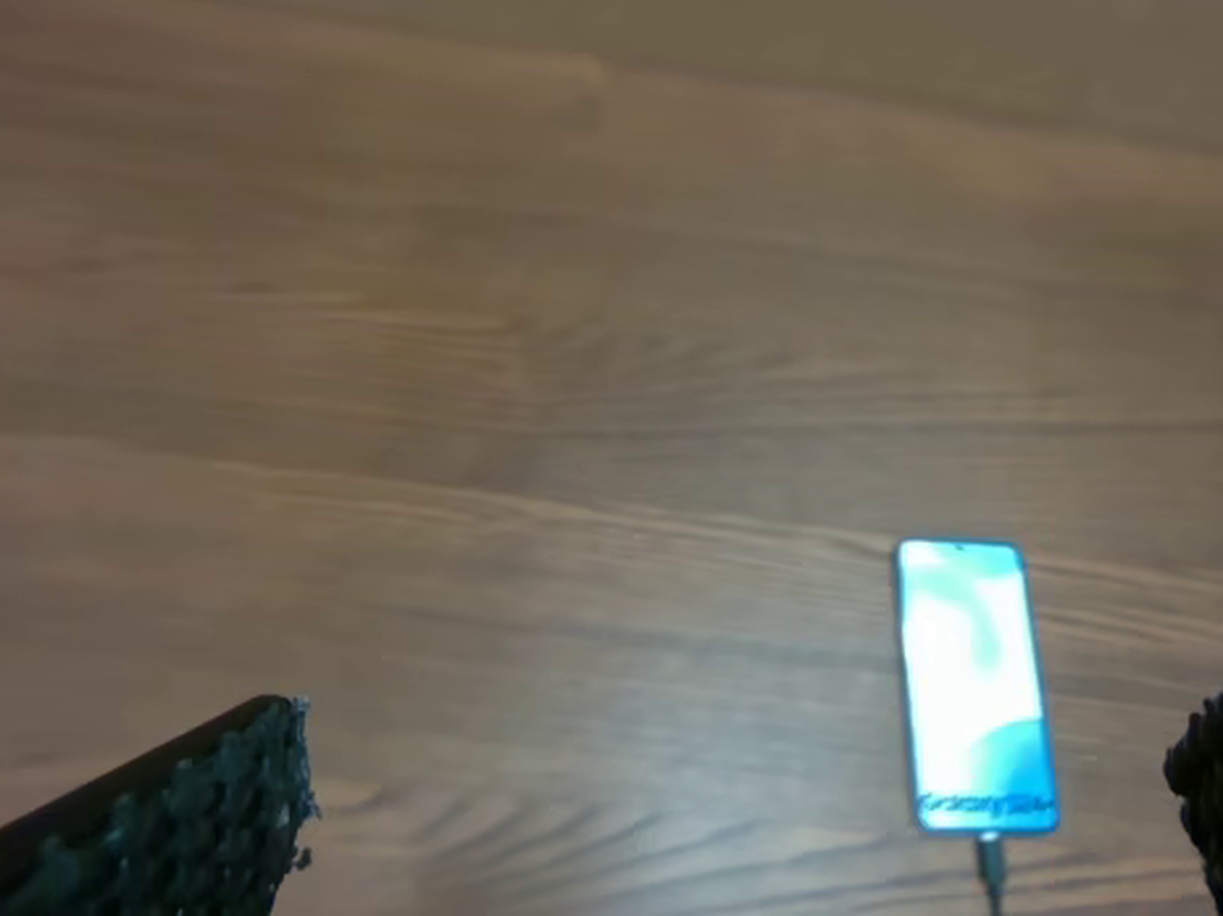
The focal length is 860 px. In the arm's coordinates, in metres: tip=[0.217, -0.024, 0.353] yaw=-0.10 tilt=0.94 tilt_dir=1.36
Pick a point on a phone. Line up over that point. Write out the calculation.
Phone: at (984, 780)
Spot straight below the gripper: (607, 850)
Gap right in the image ≈ 0.194 m
Gap up in the image ≈ 0.034 m
Image right, in the arm's axes = (cos(yaw), sin(yaw)) = (cos(-0.10), sin(-0.10)) = (0.995, -0.100)
Image up, in the arm's axes = (-sin(yaw), cos(yaw)) = (0.100, 0.995)
Move = gap right * image right + gap up * image up = 0.194 * (0.995, -0.100) + 0.034 * (0.100, 0.995) = (0.196, 0.014) m
Goal = tip + move = (0.217, -0.024) + (0.196, 0.014) = (0.413, -0.010) m
Length of the move = sqrt(0.196^2 + 0.014^2) = 0.196 m
Already lined up (within 0.02 m)? 0.196 >= 0.02, so no
